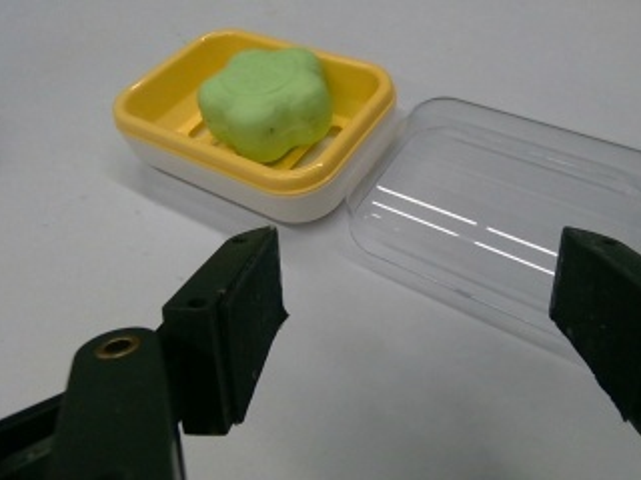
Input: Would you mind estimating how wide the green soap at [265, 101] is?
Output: 6.3 centimetres
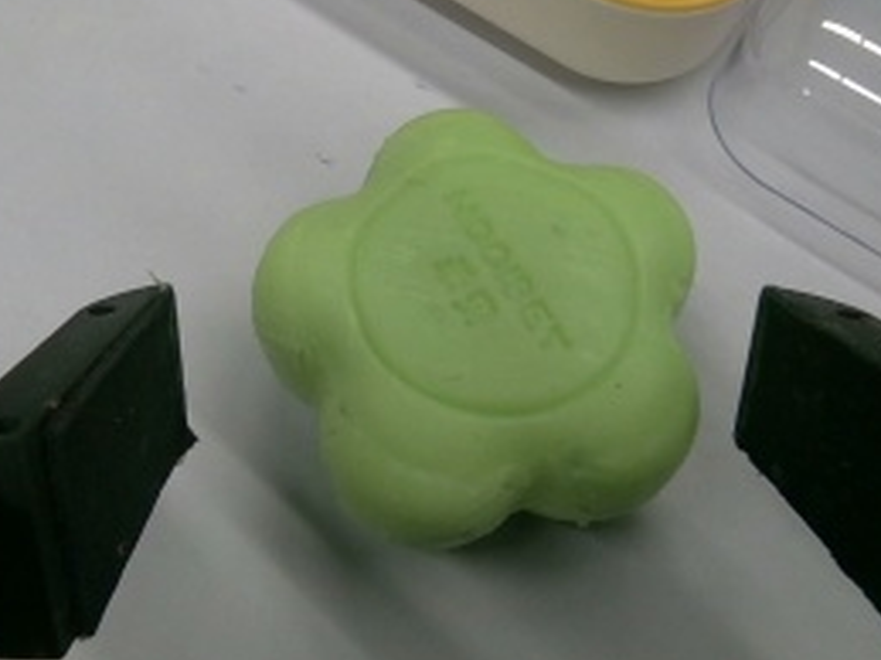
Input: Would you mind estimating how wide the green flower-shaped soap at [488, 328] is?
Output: 6.0 centimetres
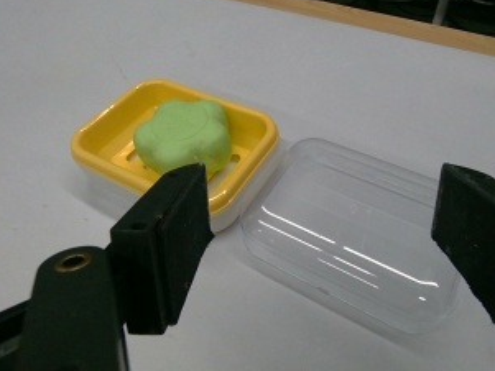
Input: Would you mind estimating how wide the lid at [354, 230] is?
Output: 13.5 centimetres
